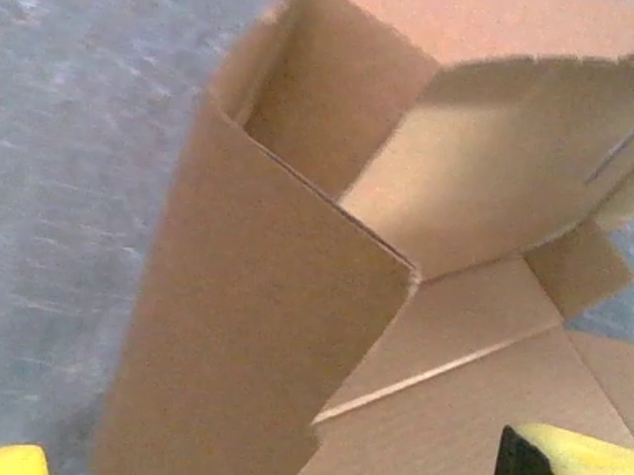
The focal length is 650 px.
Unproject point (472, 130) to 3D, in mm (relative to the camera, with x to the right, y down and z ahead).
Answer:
(46, -32, 198)

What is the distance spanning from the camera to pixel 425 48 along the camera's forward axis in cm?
10.6

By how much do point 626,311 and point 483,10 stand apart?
0.261 m

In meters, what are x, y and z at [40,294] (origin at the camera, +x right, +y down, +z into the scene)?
(-0.091, 0.019, 0.209)

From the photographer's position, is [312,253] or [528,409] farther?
[528,409]

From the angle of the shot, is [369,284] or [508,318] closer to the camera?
[369,284]

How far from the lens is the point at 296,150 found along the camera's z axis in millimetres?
123

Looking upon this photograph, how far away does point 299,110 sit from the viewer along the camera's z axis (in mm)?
122

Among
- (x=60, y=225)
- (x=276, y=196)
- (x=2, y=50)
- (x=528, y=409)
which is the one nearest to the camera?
(x=276, y=196)

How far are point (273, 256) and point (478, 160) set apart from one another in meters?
0.129

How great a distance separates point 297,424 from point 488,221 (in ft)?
0.555

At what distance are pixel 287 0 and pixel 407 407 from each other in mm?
178

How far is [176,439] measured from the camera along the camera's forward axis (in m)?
0.149

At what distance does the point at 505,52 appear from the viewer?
115 millimetres

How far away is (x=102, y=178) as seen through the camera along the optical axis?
0.243 m

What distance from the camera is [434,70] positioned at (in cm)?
10.4

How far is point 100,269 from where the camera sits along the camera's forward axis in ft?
0.733

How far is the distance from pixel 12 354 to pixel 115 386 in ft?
0.210

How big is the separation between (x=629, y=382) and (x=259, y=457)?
241mm

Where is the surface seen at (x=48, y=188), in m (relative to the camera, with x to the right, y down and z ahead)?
(-0.097, -0.018, 0.230)

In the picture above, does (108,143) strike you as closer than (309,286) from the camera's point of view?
No

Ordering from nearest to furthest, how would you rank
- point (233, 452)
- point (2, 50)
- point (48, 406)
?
point (233, 452) < point (48, 406) < point (2, 50)

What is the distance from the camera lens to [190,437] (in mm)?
145
